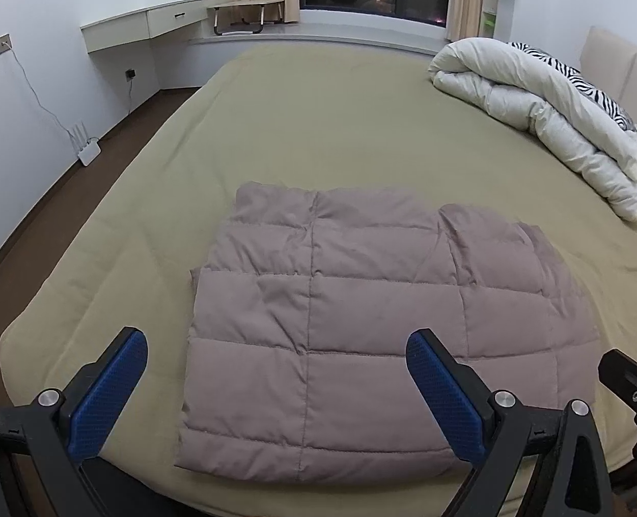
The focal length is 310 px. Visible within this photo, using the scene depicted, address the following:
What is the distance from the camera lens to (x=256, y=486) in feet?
0.87

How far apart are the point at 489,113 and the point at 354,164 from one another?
0.67m

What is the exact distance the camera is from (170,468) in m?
0.26

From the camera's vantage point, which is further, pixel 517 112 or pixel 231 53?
pixel 231 53

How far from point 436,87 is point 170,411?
1318 millimetres

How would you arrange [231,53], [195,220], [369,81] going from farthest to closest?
1. [231,53]
2. [369,81]
3. [195,220]

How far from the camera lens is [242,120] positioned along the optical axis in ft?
2.58

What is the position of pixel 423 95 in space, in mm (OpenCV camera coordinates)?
(402, -582, 988)

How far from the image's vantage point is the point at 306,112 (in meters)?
0.82

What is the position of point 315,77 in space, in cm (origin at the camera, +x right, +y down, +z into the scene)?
(0.9, -68.7, 105.3)

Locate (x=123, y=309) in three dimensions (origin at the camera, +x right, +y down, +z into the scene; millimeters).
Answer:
(-284, 79, 394)

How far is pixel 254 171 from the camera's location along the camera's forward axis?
0.62 m

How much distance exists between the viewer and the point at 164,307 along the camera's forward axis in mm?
402

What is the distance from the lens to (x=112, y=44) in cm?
126.2

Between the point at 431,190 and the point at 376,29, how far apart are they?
8.009 feet

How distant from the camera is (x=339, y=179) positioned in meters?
0.61

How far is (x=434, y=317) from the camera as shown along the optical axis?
0.39m

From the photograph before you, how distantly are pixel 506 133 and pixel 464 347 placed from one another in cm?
83.5

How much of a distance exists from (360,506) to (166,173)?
0.70 metres

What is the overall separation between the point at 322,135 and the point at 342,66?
0.69m

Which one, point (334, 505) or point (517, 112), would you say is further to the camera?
point (517, 112)

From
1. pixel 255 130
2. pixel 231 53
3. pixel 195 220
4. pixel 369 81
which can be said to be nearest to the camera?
pixel 195 220

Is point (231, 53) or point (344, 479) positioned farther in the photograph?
point (231, 53)
